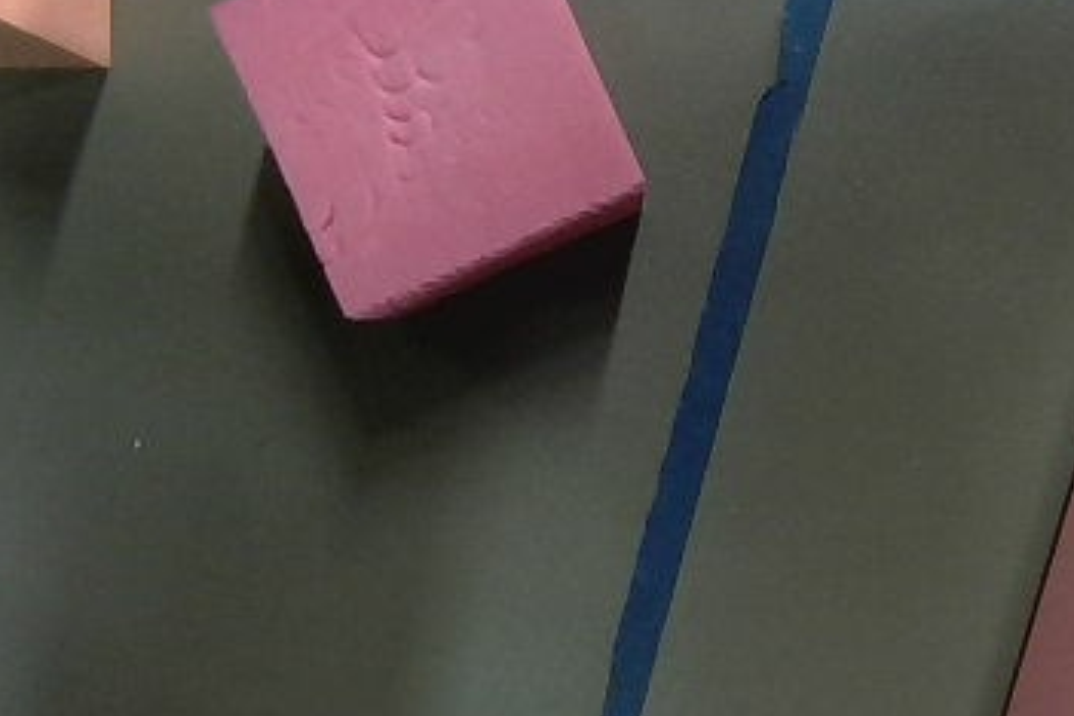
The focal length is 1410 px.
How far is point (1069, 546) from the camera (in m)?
0.298
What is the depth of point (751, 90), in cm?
29.9
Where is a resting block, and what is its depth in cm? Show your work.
Position in the image: (417, 71)
Edges: (281, 173), (580, 39)
Apparent size = √((580 - 281)² + (173 - 39)²) = 328 px
Real size ≈ 5.7 cm
Distance = focal length × real size / apparent size = 1410 × 5.7 / 328 = 24.5 cm
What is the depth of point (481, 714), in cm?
30.5
